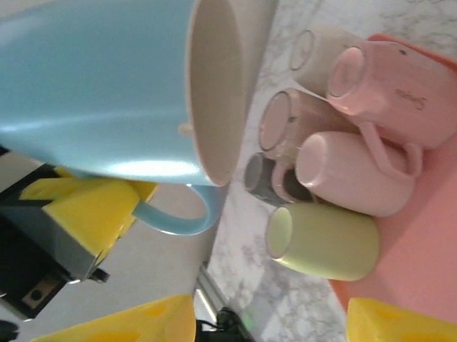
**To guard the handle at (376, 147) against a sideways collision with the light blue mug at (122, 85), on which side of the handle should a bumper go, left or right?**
left

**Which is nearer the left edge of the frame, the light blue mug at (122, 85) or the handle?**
the light blue mug

